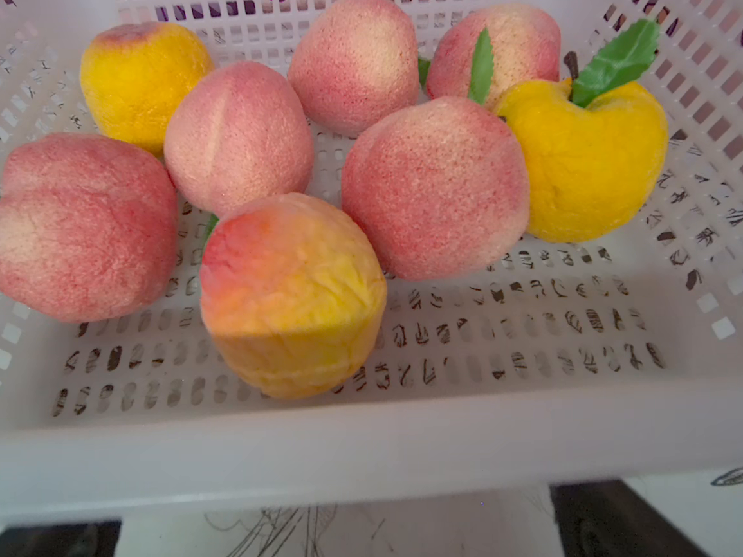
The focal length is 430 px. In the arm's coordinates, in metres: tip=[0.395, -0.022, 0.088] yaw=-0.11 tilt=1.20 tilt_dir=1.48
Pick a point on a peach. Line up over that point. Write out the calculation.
Peach: pixel (433, 173)
Going straight down, the gripper lands at: (338, 469)
Offset right in the picture ≈ 0.034 m
Offset up in the picture ≈ 0.088 m
Picture right, in the arm's axes = (cos(yaw), sin(yaw)) = (cos(-0.11), sin(-0.11)) = (0.994, -0.110)
Picture up, in the arm's axes = (-sin(yaw), cos(yaw)) = (0.110, 0.994)
Move = offset right × picture right + offset up × picture up = 0.034 × (0.994, -0.110) + 0.088 × (0.110, 0.994) = (0.043, 0.084) m
New position = tip + move = (0.395, -0.022) + (0.043, 0.084) = (0.438, 0.062) m
Distance to move = √(0.043² + 0.084²) = 0.094 m
Lined up to begin with (within 0.02 m)? 0.094 ≥ 0.02, so no
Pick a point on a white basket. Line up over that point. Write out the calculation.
White basket: pixel (687, 343)
Going straight down, the gripper lands at: (338, 469)
Offset right in the picture ≈ 0.143 m
Offset up in the picture ≈ 0.062 m
Picture right, in the arm's axes = (cos(yaw), sin(yaw)) = (cos(-0.11), sin(-0.11)) = (0.994, -0.110)
Picture up, in the arm's axes = (-sin(yaw), cos(yaw)) = (0.110, 0.994)
Move = offset right × picture right + offset up × picture up = 0.143 × (0.994, -0.110) + 0.062 × (0.110, 0.994) = (0.149, 0.046) m
New position = tip + move = (0.395, -0.022) + (0.149, 0.046) = (0.544, 0.024) m
Distance to move = √(0.149² + 0.046²) = 0.156 m
Lined up to begin with (within 0.02 m)? 0.156 ≥ 0.02, so no
